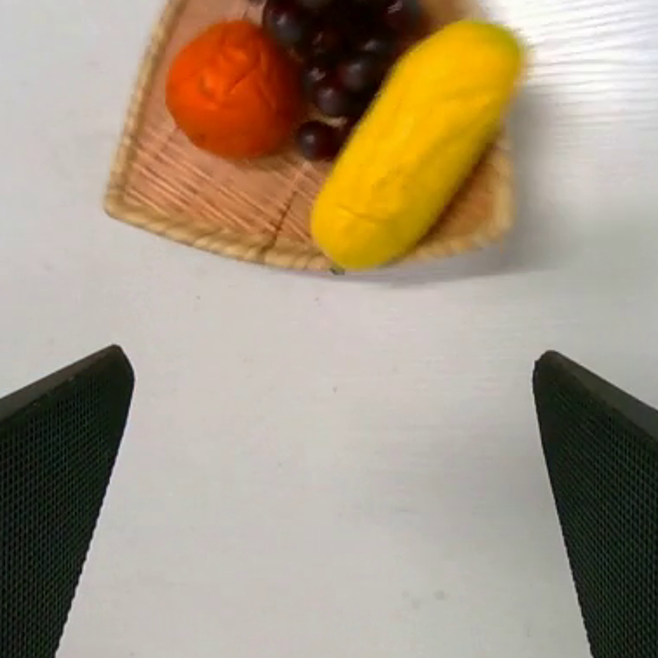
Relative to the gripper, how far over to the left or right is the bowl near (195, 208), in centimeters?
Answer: 9.1 centimeters left
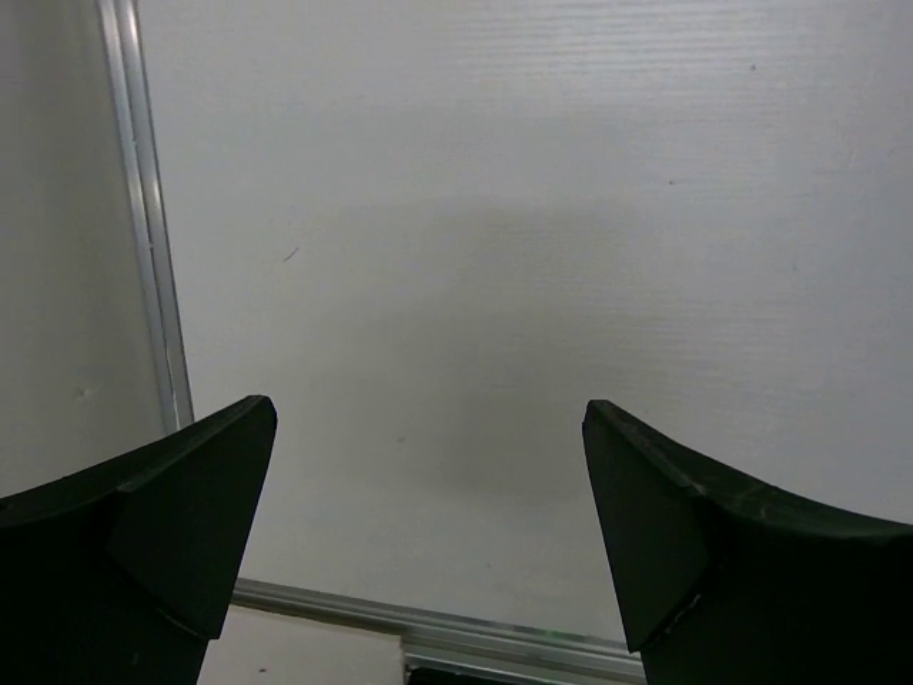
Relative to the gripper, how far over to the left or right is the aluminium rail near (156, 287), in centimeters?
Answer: 19.5 centimeters left
